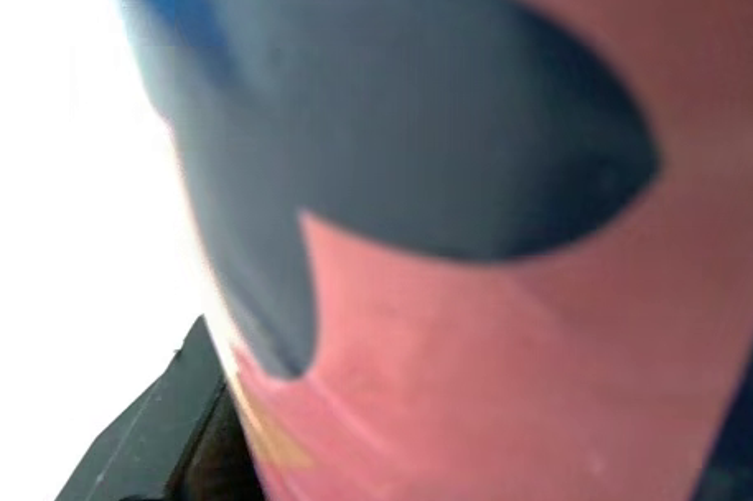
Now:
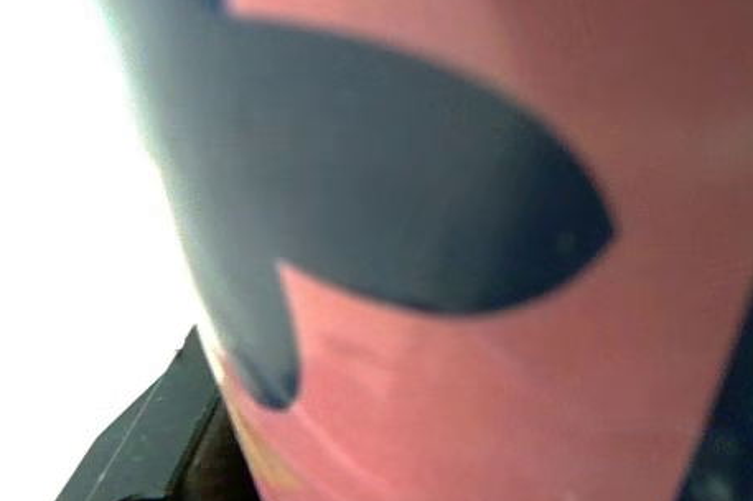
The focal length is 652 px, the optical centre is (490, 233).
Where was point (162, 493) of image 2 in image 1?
on the gripper
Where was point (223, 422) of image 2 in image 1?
on the gripper
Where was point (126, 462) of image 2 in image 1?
on the gripper
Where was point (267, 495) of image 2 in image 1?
on the gripper
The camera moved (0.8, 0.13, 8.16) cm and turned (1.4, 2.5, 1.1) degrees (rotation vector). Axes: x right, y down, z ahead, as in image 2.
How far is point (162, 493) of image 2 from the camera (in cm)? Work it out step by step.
In image 1: it moves with the camera, so can't triangulate
Estimated depth ≈ 5.8 cm
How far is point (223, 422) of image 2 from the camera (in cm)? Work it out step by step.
In image 1: it moves with the camera, so can't triangulate
Estimated depth ≈ 6.5 cm
